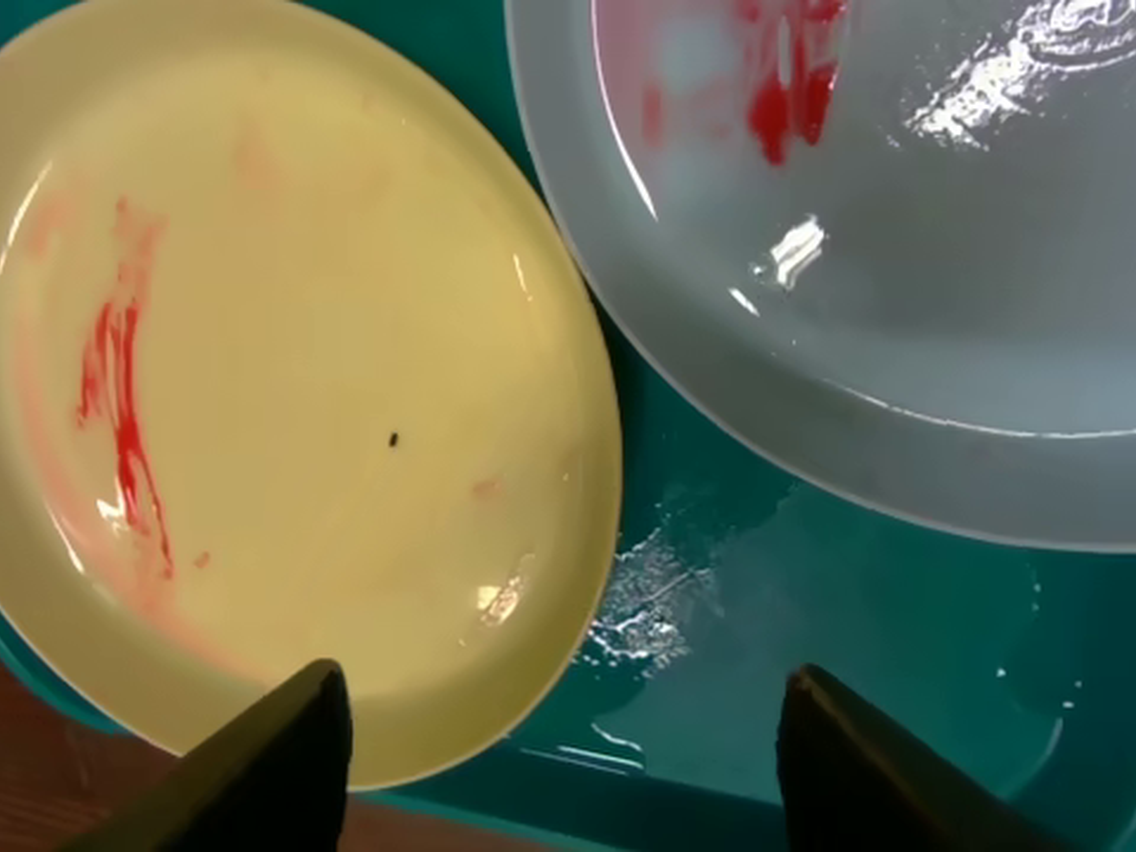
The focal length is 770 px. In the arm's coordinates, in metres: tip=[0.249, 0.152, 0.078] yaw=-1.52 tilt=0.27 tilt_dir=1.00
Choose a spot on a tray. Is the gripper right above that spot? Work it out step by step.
Tray: at (1037, 654)
Where the gripper would land: (644, 482)
Gap right in the picture ~ 0.085 m
Gap up in the picture ~ -0.031 m
Picture right, in the arm's axes = (cos(yaw), sin(yaw)) = (cos(-1.52), sin(-1.52)) = (0.051, -0.999)
Picture up, in the arm's axes = (-sin(yaw), cos(yaw)) = (0.999, 0.051)
Move = gap right * picture right + gap up * picture up = 0.085 * (0.051, -0.999) + (-0.031) * (0.999, 0.051) = (-0.027, -0.086) m
New position = tip + move = (0.249, 0.152) + (-0.027, -0.086) = (0.222, 0.066) m
Length of the move = sqrt((-0.027)**2 + (-0.086)**2) = 0.090 m
Lined up (within 0.02 m)? 0.090 >= 0.02, so no
